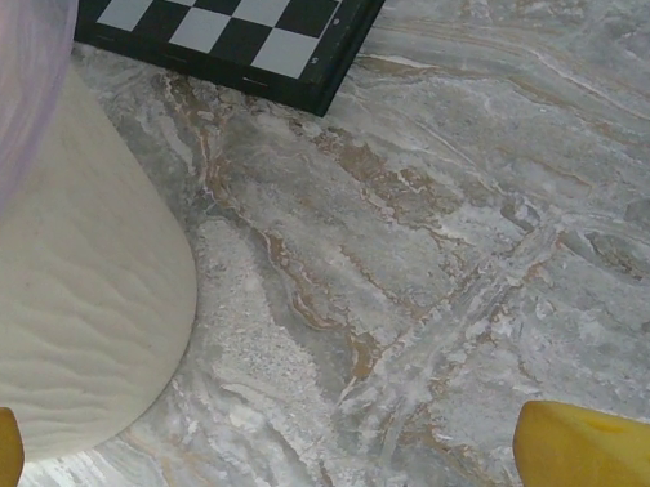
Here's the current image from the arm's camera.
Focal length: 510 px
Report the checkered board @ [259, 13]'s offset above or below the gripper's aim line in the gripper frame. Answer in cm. 6.5 centimetres up
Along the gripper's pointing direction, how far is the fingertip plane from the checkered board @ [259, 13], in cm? About 37.9 centimetres
